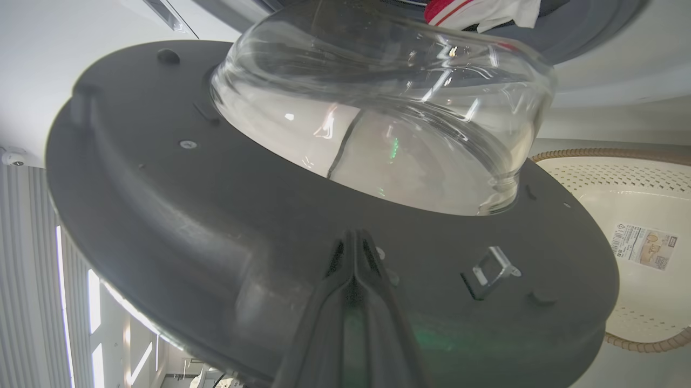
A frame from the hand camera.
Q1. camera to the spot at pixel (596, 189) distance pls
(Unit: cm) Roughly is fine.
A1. 44

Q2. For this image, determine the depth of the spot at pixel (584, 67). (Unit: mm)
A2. 212

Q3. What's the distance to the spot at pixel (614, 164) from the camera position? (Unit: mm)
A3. 350

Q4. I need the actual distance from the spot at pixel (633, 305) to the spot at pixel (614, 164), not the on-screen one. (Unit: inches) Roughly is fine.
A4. 8

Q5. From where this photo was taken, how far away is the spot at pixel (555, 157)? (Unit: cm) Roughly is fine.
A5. 40

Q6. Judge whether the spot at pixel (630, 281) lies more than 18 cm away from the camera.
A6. yes

